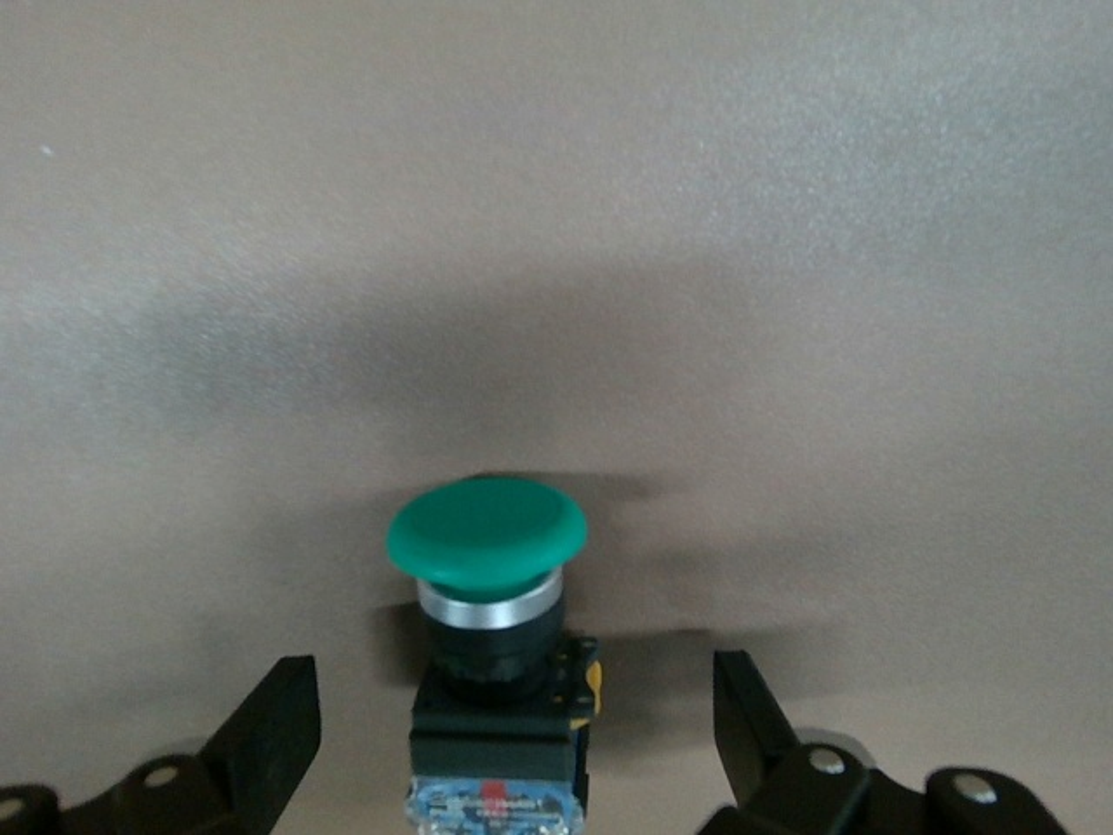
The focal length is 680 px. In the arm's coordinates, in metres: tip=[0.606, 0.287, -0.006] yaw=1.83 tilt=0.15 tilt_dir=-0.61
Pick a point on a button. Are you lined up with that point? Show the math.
Button: at (487, 653)
Going straight down, the gripper lands at: (516, 665)
Offset right in the picture ≈ 0.000 m
Offset up in the picture ≈ 0.022 m
Picture right, in the arm's axes = (cos(yaw), sin(yaw)) = (cos(1.83), sin(1.83)) = (-0.256, 0.967)
Picture up, in the arm's axes = (-sin(yaw), cos(yaw)) = (-0.967, -0.256)
Move = offset right × picture right + offset up × picture up = 0.000 × (-0.256, 0.967) + 0.022 × (-0.967, -0.256) = (-0.021, -0.006) m
New position = tip + move = (0.606, 0.287) + (-0.021, -0.006) = (0.585, 0.281) m
Length of the move = √((-0.021)² + (-0.006)²) = 0.022 m
Lined up (within 0.02 m)? 0.022 ≥ 0.02, so no
